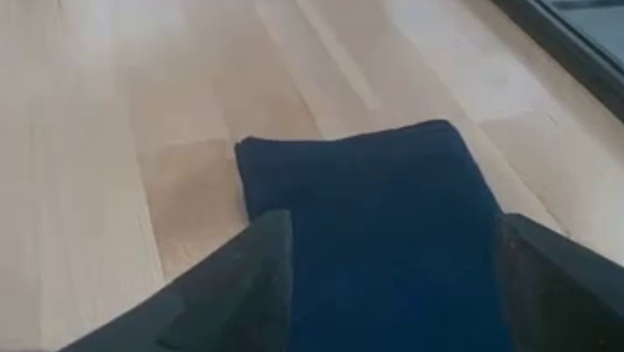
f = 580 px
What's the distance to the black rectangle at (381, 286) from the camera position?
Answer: Around 23.2 cm
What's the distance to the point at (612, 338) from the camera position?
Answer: Around 6.7 cm
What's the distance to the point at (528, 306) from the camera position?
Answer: Around 8.8 cm
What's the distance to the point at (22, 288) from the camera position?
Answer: Around 22.6 cm
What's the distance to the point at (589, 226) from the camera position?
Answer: Around 29.0 cm
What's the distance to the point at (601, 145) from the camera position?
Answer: Around 34.1 cm
